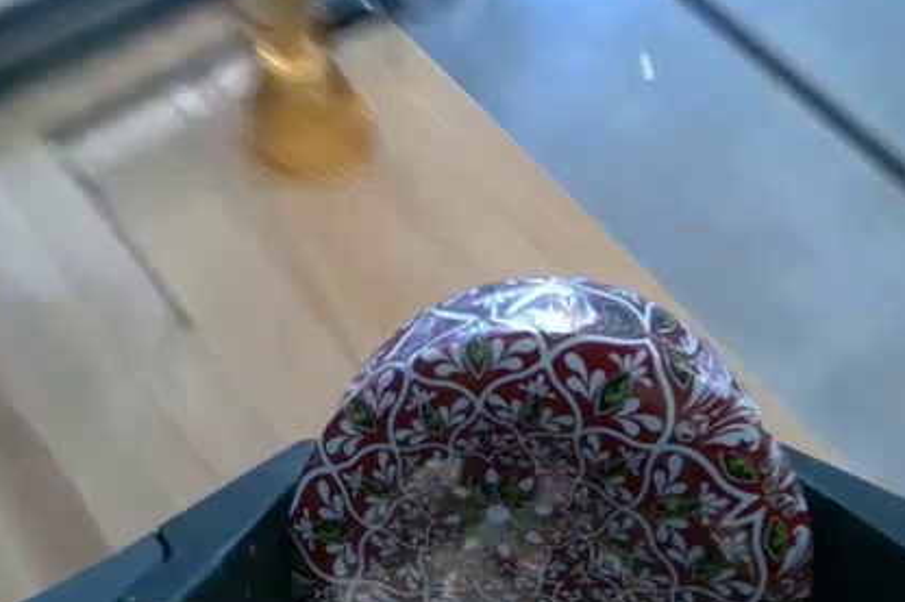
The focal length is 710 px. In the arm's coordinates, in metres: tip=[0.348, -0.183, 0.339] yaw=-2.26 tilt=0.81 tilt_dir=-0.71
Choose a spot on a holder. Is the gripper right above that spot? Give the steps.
Holder: at (551, 500)
Spot straight below the gripper: (548, 468)
Offset right in the image ≈ -0.003 m
Offset up in the image ≈ -0.012 m
Image right, in the arm's axes = (cos(yaw), sin(yaw)) = (cos(-2.26), sin(-2.26)) = (-0.636, -0.772)
Image up, in the arm's axes = (-sin(yaw), cos(yaw)) = (0.772, -0.636)
Move = offset right · image right + offset up · image up = -0.003 · (-0.636, -0.772) + (-0.012) · (0.772, -0.636) = (-0.007, 0.010) m
Target = tip + move = (0.348, -0.183) + (-0.007, 0.010) = (0.341, -0.173) m
Distance to move = √((-0.007)² + 0.010²) = 0.012 m
Lined up (within 0.02 m)? 0.012 < 0.02, so yes
